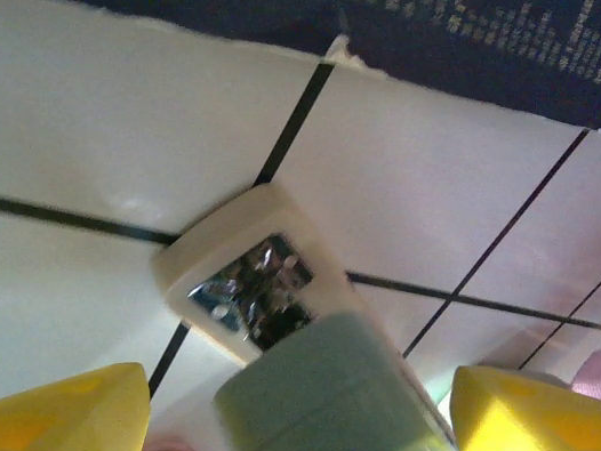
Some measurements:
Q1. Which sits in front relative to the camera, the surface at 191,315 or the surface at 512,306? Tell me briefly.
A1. Should be the surface at 191,315.

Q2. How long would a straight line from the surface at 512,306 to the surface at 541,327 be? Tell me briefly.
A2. Roughly 3.9 centimeters.

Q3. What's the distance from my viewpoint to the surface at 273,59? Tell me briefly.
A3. That's 9.2 centimeters.

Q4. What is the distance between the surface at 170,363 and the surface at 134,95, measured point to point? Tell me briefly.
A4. Straight line: 8.2 centimeters.

